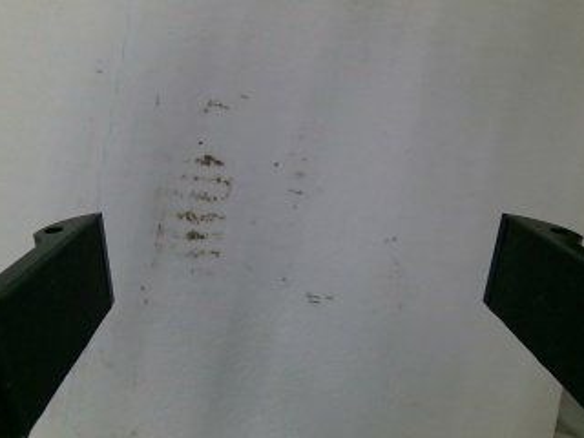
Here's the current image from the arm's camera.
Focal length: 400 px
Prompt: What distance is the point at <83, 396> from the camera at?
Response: Depth: 0.229 metres.

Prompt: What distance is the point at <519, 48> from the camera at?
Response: Depth: 0.248 metres.

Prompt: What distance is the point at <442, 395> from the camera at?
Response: Depth: 0.248 metres.

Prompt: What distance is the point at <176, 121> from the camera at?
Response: Depth: 0.231 metres.

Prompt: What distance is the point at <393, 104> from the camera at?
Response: Depth: 0.242 metres.

